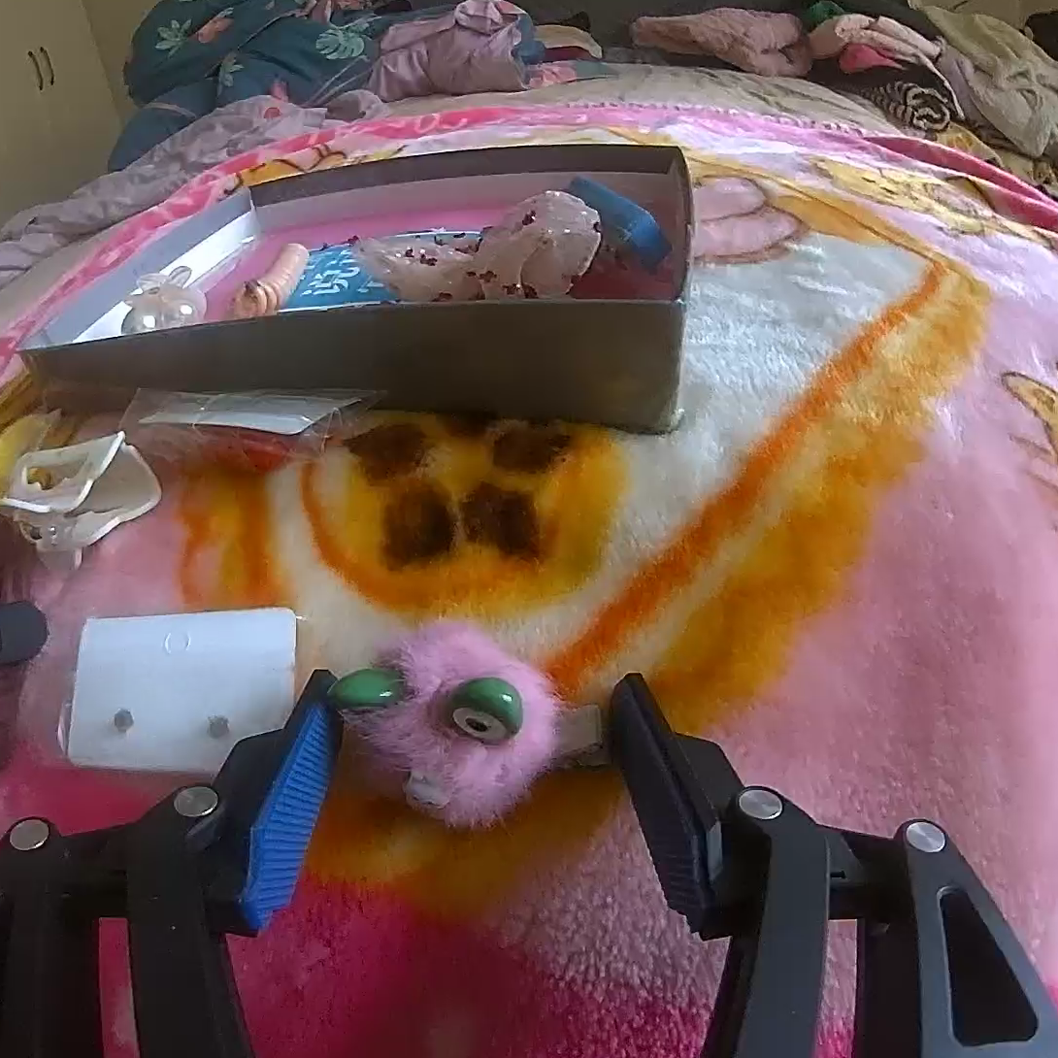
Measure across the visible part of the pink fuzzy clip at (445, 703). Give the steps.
Actual size ~ 3.9 cm
Edge pixels: (405, 640), (512, 807)
Size in pixels = sqrt((512 - 405)**2 + (807 - 640)**2) = 198 px
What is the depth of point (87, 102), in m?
1.734
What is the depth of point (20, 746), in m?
0.131
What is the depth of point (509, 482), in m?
0.162
